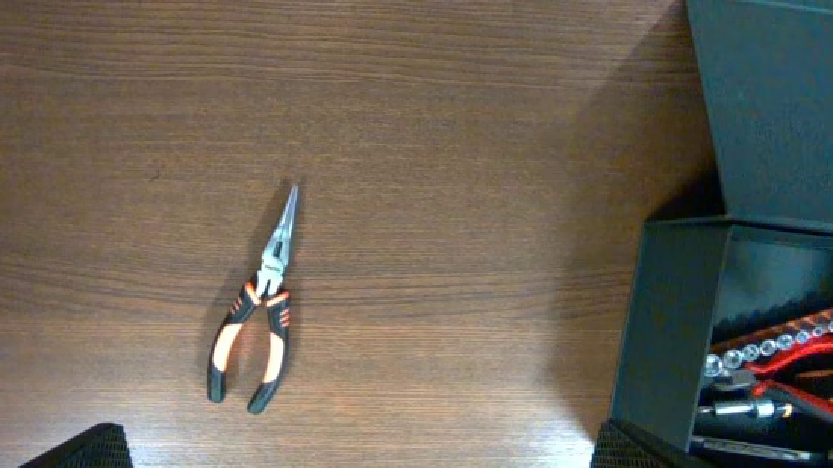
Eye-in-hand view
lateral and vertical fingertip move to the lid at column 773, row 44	283 millimetres right / 66 millimetres up
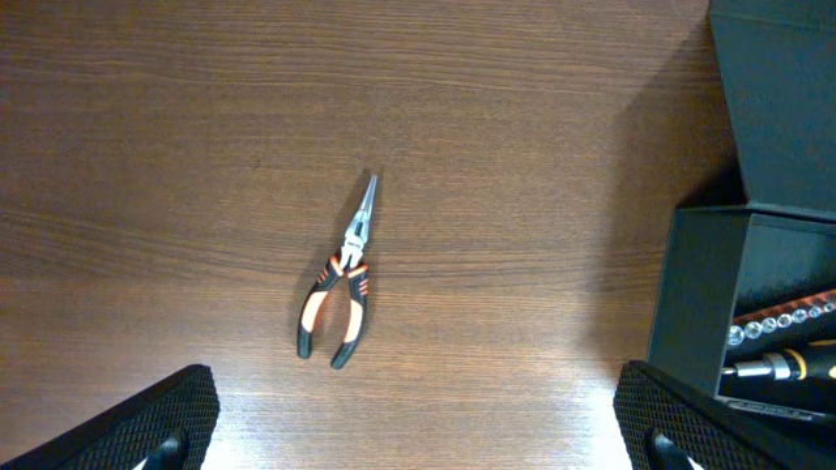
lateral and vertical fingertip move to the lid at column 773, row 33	296 millimetres right / 70 millimetres up
